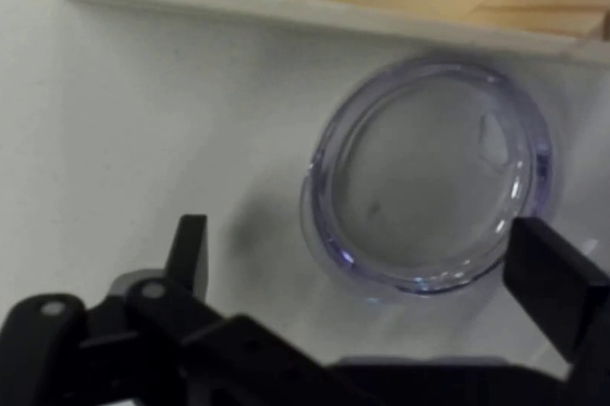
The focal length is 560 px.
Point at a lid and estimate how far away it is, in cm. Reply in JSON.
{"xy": [433, 163], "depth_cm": 18.1}
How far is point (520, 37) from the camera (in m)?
0.110
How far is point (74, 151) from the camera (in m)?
0.169
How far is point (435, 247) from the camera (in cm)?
18.9
